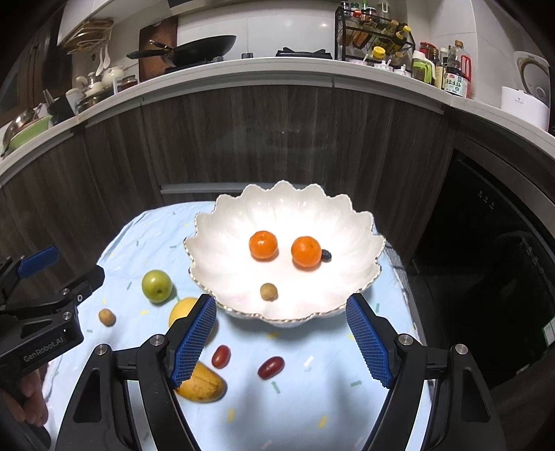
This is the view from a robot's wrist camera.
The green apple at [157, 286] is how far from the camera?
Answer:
10.2 inches
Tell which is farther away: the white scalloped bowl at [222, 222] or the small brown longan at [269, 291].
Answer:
the white scalloped bowl
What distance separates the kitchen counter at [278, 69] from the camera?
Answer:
16.2 inches
